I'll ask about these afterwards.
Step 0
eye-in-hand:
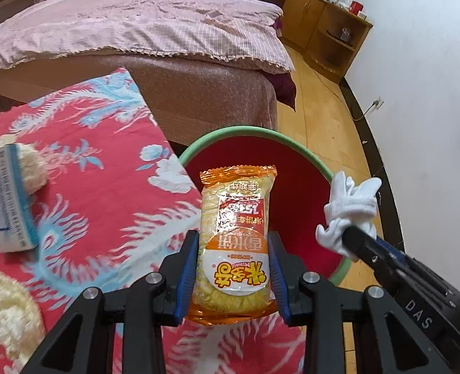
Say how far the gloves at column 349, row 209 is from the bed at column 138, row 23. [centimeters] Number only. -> 83.8
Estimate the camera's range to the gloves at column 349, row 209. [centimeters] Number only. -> 15.3
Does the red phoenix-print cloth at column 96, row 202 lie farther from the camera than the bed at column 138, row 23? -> No.
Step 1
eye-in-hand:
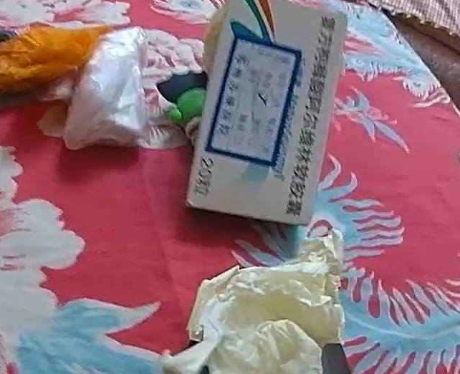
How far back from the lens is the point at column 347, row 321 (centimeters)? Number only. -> 16.0
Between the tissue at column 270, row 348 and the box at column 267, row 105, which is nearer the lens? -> tissue
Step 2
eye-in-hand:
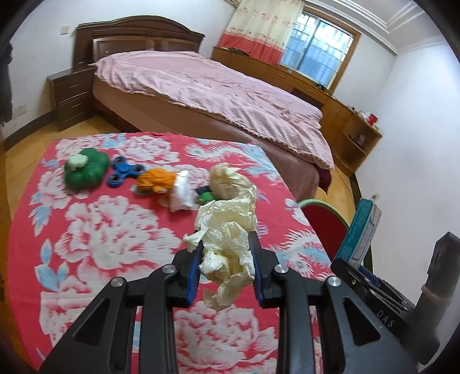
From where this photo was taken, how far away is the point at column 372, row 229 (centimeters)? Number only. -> 15.5
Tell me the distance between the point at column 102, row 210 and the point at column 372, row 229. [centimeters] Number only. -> 36.5
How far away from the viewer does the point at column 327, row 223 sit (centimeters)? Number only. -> 44.8
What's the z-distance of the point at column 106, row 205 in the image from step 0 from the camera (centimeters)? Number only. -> 17.8
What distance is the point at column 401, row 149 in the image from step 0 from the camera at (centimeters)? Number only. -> 96.6
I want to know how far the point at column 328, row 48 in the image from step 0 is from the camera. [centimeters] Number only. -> 187.5
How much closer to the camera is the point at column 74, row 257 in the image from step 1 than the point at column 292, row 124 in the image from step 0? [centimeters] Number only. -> 110.6
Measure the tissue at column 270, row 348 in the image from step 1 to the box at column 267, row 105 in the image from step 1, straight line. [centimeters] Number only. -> 9.5
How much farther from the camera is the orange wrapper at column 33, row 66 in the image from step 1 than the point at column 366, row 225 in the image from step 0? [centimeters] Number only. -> 3.7
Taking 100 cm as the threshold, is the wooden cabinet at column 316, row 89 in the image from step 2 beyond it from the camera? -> Yes.
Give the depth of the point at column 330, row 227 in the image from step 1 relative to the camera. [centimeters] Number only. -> 19.0
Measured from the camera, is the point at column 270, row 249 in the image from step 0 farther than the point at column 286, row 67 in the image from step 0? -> No.
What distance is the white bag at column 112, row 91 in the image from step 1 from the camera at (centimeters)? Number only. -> 17.9
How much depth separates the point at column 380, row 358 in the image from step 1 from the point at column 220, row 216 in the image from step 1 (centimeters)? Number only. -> 2.9
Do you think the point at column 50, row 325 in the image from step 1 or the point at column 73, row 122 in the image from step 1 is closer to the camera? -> point at column 50, row 325 in the image from step 1
